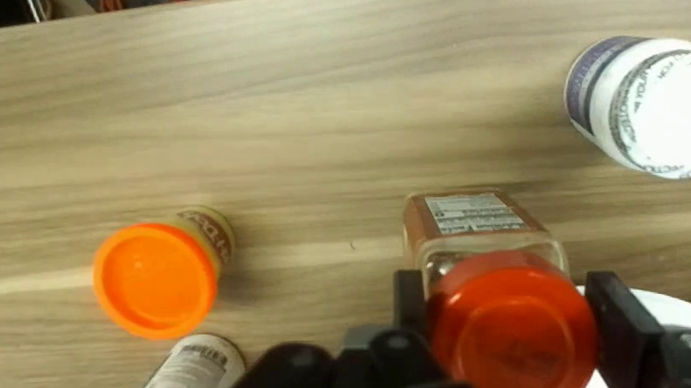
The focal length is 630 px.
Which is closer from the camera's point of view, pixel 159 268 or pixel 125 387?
pixel 159 268

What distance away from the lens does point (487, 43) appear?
273 millimetres

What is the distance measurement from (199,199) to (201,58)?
67mm

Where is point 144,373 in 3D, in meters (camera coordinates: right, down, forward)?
(-0.109, 0.098, 0.347)

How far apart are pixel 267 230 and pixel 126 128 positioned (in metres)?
0.082

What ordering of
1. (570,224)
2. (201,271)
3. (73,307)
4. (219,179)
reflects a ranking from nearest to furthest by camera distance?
(201,271) → (570,224) → (219,179) → (73,307)

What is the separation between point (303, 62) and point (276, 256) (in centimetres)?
9.6

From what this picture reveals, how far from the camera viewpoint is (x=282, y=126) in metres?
0.297

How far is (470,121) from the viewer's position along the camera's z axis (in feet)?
0.927

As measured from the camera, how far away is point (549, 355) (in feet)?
0.482

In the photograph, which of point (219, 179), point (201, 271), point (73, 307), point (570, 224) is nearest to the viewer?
point (201, 271)

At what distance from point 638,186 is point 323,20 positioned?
160mm

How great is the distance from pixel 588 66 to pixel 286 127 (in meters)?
0.135

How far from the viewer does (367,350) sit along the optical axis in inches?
4.84

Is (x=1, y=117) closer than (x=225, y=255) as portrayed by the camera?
No

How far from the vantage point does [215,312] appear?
0.330m

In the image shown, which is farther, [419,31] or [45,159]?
[45,159]

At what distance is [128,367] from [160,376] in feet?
0.199

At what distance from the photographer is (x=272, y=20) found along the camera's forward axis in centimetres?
28.5

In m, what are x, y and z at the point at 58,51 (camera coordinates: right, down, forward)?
(-0.131, -0.065, 0.304)

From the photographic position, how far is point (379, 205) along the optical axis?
0.984 feet

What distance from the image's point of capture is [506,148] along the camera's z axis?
0.283 meters

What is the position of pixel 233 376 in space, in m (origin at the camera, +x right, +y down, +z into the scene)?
(-0.056, 0.092, 0.318)
